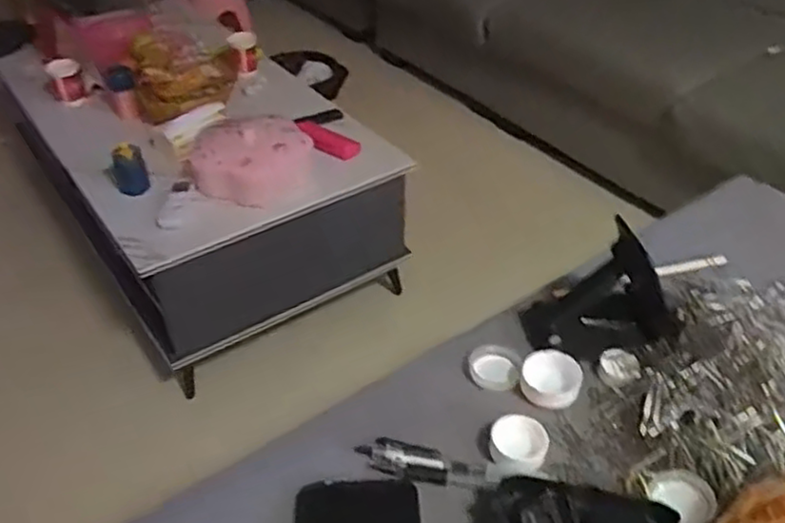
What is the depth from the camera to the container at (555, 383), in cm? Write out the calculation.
Edge pixels: (519, 379), (583, 379)
Real size across the line of sight ~ 4.9 cm
Size in pixels = 583 - 519 = 64 px
Focal length ~ 700 px
Depth = focal length * real size / size in pixels = 700 * 4.9 / 64 = 53.6 cm
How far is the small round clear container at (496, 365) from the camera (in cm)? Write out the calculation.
Edge pixels: (465, 363), (520, 363)
Real size across the line of sight ~ 4.3 cm
Size in pixels = 520 - 465 = 55 px
Depth = focal length * real size / size in pixels = 700 * 4.3 / 55 = 54.7 cm
